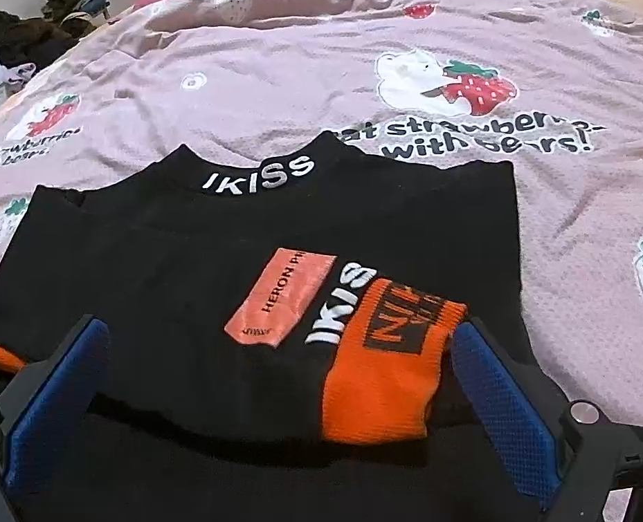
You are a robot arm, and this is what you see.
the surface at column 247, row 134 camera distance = 15 inches.
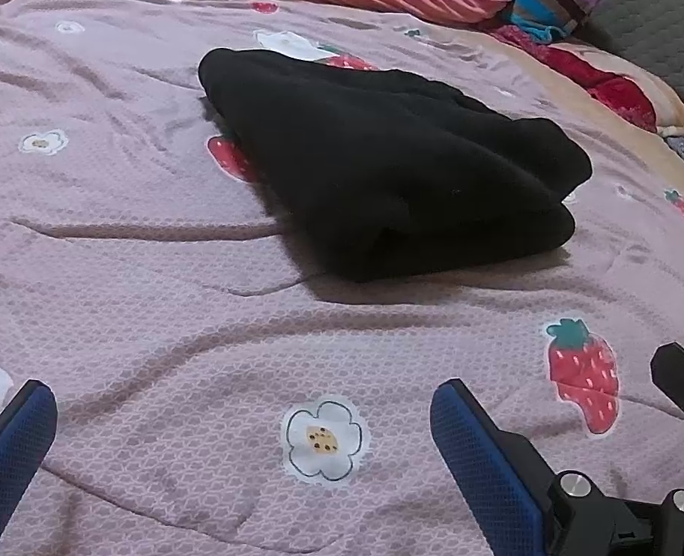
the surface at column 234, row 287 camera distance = 8 inches.
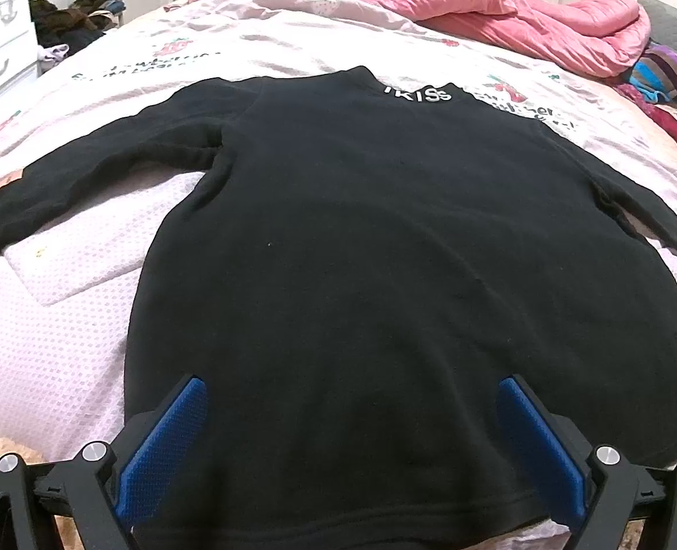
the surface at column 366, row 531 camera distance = 5 inches.
